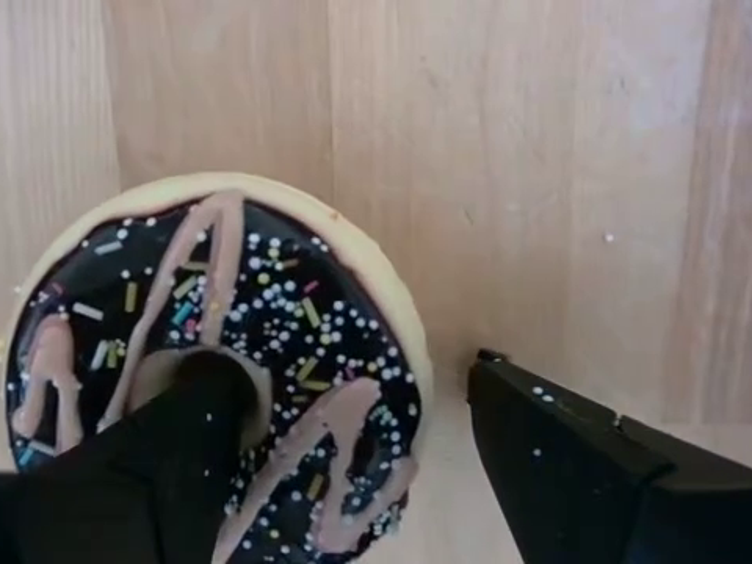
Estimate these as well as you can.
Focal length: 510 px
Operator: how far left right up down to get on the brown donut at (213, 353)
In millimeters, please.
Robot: left 26 mm and up 16 mm
